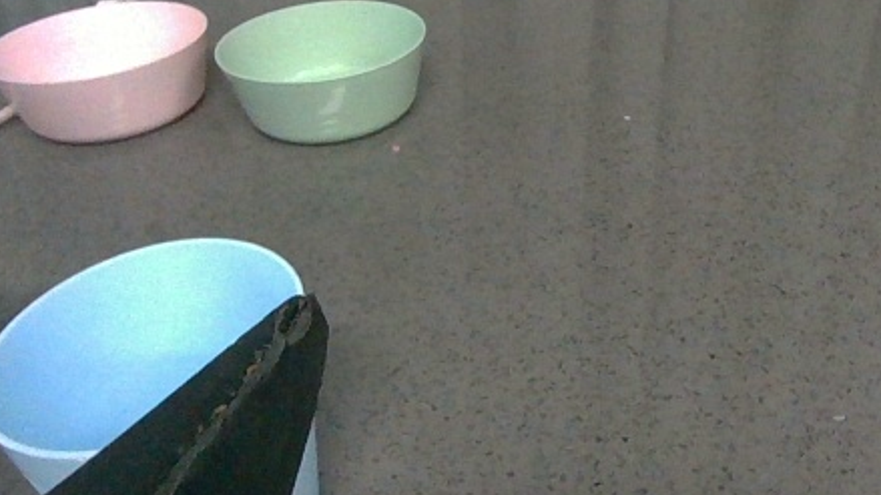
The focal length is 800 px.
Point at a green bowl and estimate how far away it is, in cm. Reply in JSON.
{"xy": [312, 97], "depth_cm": 41.6}
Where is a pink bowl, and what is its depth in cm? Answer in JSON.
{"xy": [67, 93], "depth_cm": 41.9}
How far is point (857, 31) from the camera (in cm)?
57.4
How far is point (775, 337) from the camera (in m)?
0.312
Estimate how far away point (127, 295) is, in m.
0.237
